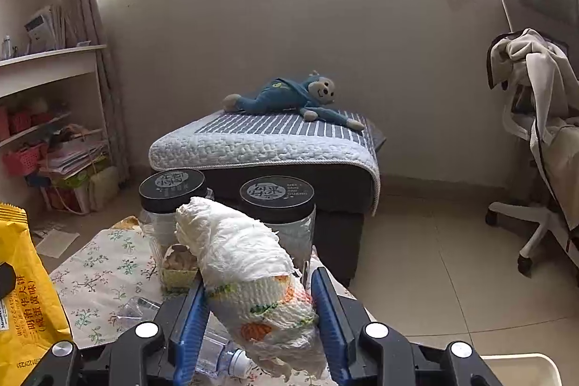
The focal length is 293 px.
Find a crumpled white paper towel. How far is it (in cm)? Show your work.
Position in the image: (254, 268)
Edges: (210, 308), (296, 268)
Apparent size = sqrt((296 - 210)^2 + (308 - 268)^2) = 95 px
True size ≈ 3.5 cm
Depth = focal length * true size / apparent size = 293 * 3.5 / 95 = 10.8 cm
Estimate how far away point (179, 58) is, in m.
1.11
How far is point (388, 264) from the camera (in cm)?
82.0
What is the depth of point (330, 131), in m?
0.68
